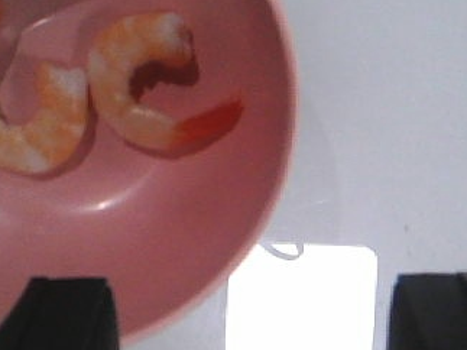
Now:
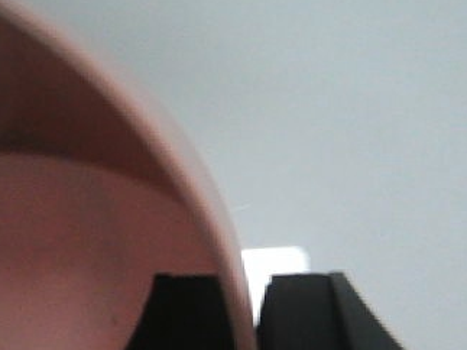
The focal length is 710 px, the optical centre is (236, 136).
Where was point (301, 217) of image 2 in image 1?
[421, 129]
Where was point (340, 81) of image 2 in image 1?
out of view
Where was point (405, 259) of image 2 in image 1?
out of view
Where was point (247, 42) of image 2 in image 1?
out of view
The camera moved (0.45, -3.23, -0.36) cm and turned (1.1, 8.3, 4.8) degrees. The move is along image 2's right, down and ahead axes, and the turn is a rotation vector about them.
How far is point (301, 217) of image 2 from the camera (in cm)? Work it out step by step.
Same point in image 1: (421, 129)
Lens distortion: small
Without the rotation = (421, 129) rotated by (-1.1, -8.3, -4.8) degrees = (314, 132)
Parallax in y = 132 - 217 = -85 px
Pixels from centre = 132 - 136 = -4 px
Depth = (focal length × move down - pixels from centre × move ahead) / parallax = (710 × (-3.23) - (-4) × (-0.36)) / (-85) = (-2293.3 - 1.44) / (-85) = -2294.74 / (-85) = 27.0 cm
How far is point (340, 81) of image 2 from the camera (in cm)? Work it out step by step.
Same point in image 1: out of view, so can't triangulate
Estimated depth ≈ 27.4 cm
